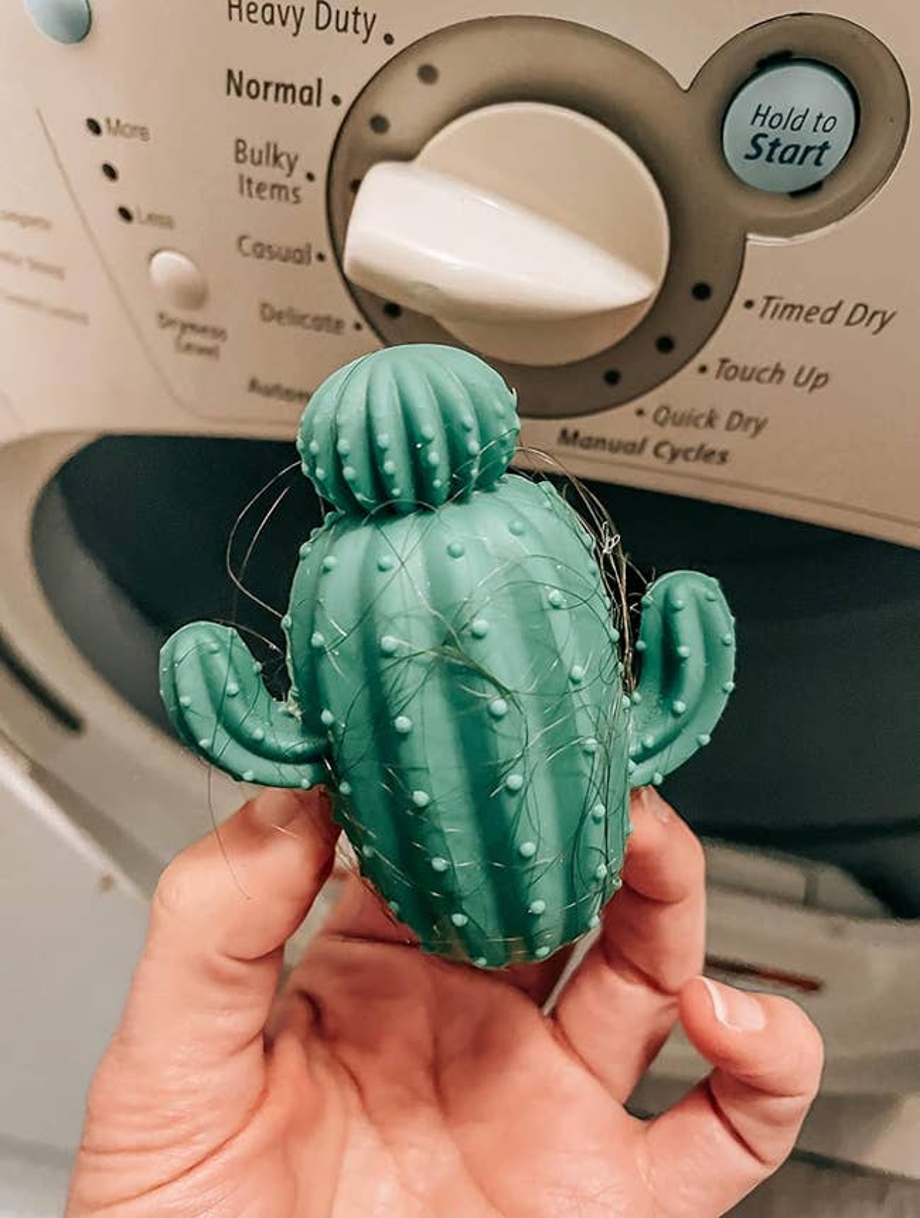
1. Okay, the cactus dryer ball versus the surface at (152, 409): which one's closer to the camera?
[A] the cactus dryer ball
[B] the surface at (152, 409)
A
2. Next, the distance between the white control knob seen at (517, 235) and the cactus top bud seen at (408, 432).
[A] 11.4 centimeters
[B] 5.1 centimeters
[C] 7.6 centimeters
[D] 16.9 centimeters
B
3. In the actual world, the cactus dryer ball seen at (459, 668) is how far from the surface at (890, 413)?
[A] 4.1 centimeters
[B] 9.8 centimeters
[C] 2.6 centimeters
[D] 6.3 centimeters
B
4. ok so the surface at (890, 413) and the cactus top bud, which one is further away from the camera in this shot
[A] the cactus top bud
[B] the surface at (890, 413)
B
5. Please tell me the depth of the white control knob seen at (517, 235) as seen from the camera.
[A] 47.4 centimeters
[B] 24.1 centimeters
B
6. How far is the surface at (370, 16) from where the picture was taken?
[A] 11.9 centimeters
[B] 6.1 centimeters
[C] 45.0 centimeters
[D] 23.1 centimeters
D
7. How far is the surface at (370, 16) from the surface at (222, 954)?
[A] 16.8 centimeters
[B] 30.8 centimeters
A
